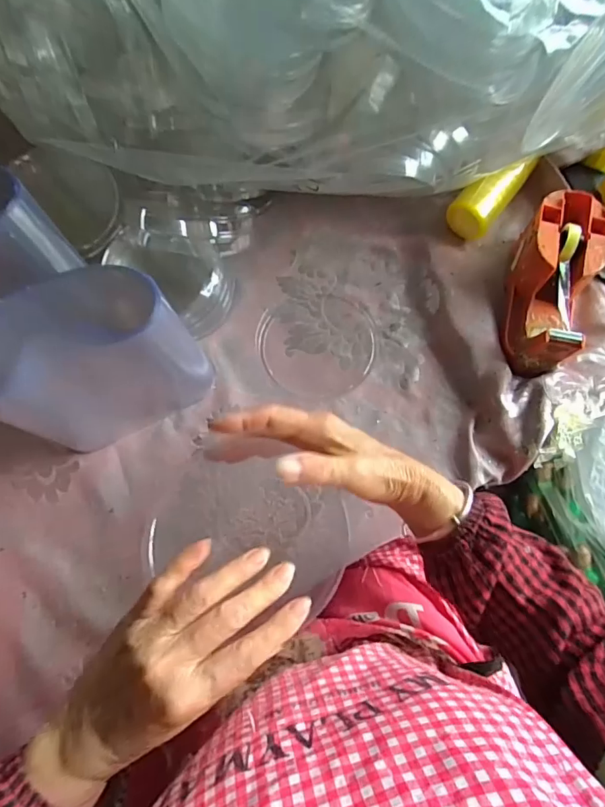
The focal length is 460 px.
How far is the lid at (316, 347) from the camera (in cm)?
49.2
